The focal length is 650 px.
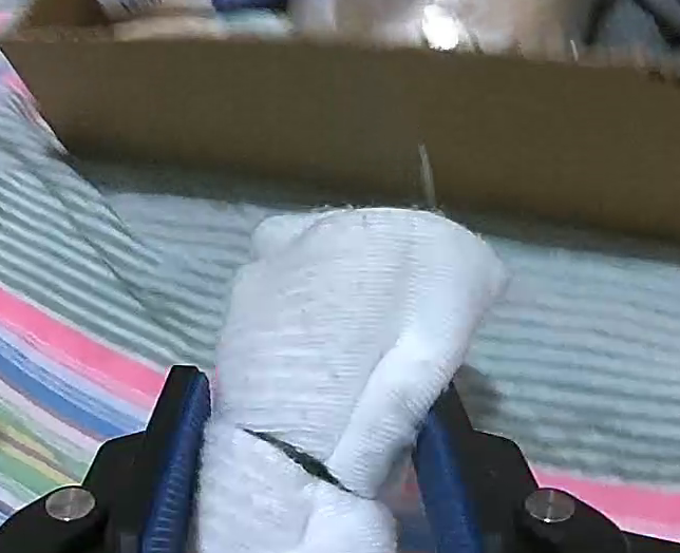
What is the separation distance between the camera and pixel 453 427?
0.100m

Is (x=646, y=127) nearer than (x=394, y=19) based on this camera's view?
Yes

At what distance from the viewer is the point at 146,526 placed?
0.078 meters

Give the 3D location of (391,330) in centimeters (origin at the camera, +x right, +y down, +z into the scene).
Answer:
(0.8, 0.9, 10.7)

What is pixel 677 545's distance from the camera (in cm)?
7.5

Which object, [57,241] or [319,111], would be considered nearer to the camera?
[319,111]

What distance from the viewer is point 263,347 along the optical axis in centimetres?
11.0

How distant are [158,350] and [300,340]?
9.8cm

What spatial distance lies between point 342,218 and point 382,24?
0.269 ft

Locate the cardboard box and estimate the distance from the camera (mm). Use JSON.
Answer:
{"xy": [422, 145], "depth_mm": 172}

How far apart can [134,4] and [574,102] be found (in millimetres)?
158

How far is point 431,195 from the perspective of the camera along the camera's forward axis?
19.1cm

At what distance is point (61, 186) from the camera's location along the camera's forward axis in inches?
8.55

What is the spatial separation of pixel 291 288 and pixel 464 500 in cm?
4.8

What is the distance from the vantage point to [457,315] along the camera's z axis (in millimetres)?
111

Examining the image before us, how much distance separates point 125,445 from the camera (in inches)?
3.67

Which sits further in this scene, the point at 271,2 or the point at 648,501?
the point at 271,2

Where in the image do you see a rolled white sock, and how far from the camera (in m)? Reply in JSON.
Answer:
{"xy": [347, 365], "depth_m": 0.105}

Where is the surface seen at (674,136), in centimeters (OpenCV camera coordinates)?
(8.2, -3.2, 14.1)
